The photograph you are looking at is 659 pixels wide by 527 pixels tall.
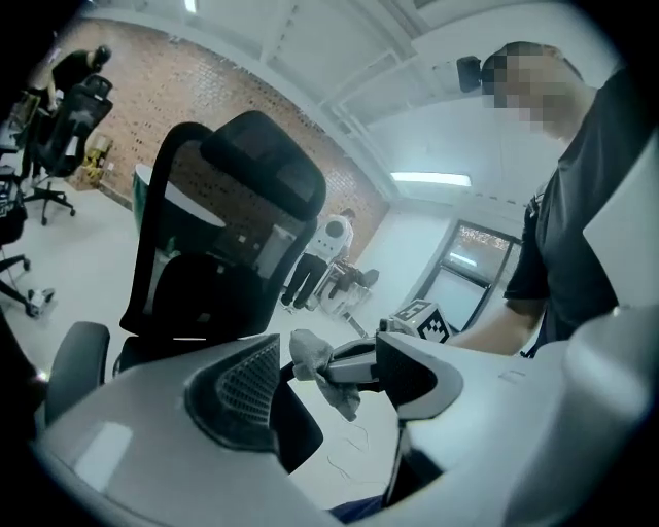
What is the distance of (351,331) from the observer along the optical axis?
2.526m

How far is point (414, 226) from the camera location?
2668 mm

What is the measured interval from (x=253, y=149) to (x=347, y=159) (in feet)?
8.692

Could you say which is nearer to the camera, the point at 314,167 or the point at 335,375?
the point at 335,375

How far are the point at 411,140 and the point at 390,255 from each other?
195.1cm

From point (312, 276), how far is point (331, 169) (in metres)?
1.795

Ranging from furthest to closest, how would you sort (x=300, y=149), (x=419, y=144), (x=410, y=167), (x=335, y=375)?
1. (x=410, y=167)
2. (x=419, y=144)
3. (x=300, y=149)
4. (x=335, y=375)

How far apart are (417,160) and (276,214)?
265.6cm

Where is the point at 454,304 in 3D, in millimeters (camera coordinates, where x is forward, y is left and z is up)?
(2030, -1962, -655)

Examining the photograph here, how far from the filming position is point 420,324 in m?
0.178

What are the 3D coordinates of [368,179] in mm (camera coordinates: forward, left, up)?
(2758, -739, 1607)

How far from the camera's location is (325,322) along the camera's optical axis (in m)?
2.343

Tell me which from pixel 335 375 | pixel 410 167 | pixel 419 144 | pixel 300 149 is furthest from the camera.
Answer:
pixel 410 167

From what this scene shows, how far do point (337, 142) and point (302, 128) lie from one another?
2.012 feet

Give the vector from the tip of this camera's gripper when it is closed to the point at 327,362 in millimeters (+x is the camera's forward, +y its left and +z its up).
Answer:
(68, 10, -74)

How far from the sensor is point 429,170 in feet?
6.773

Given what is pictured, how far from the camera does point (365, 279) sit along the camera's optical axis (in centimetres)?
256.5

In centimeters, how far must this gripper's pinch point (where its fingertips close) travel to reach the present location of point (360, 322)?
287.2

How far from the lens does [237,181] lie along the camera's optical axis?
350 millimetres

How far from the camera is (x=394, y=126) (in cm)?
165.6

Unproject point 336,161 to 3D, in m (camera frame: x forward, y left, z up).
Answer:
(2.343, -0.107, 1.706)

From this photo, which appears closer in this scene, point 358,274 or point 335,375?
point 335,375

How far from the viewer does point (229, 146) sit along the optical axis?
0.265m

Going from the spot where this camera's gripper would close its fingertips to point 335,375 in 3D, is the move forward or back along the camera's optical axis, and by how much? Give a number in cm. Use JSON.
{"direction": "forward", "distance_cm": 5.6}

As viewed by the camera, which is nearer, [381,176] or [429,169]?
[429,169]

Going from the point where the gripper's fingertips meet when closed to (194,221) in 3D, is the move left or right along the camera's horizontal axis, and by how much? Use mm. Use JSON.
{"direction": "left", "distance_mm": 337}

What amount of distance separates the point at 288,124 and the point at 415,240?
2.789 meters
